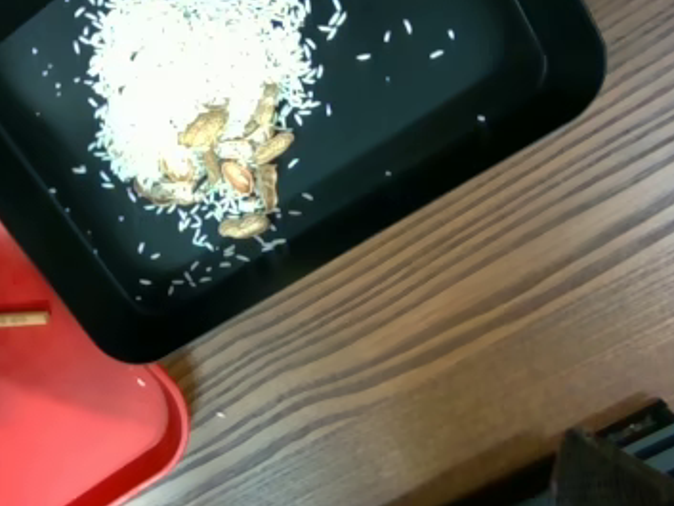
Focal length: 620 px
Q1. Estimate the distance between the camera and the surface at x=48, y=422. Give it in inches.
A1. Approximately 14.2 inches.

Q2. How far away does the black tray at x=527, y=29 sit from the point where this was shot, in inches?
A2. Depth: 11.8 inches.

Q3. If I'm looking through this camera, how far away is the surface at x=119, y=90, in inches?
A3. Looks like 11.7 inches.

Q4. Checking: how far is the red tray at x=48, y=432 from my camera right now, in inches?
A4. About 14.3 inches from the camera.

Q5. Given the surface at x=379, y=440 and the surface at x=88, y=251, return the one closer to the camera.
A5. the surface at x=88, y=251

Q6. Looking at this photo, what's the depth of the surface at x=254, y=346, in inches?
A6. The camera is 13.9 inches from the surface at x=254, y=346.

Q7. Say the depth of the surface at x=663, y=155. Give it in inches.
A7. 12.8 inches or so.

